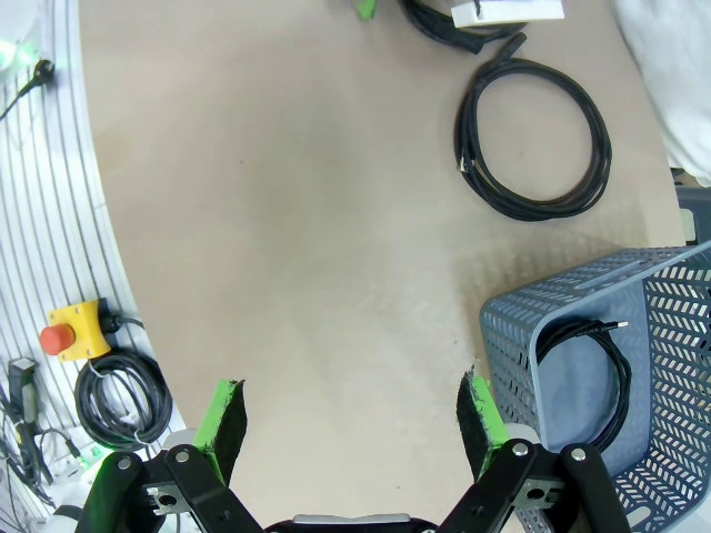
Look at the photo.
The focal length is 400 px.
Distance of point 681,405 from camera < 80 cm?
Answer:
yep
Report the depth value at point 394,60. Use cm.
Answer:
33.4 cm
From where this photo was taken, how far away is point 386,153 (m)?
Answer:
0.343 m
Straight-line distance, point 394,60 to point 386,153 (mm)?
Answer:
93 mm
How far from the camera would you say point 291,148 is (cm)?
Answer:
33.9 cm
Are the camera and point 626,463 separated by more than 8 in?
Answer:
yep
